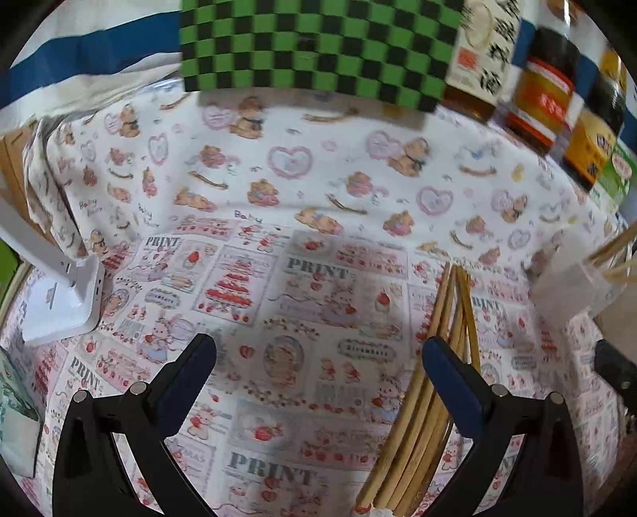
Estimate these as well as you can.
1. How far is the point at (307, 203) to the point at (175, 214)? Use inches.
about 5.8 in
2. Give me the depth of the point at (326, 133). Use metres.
about 0.165 m
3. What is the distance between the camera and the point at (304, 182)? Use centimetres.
about 20.3 cm
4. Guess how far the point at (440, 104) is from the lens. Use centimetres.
about 15.1 cm
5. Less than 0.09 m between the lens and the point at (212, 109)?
no
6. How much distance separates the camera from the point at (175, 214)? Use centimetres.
about 23.2 cm
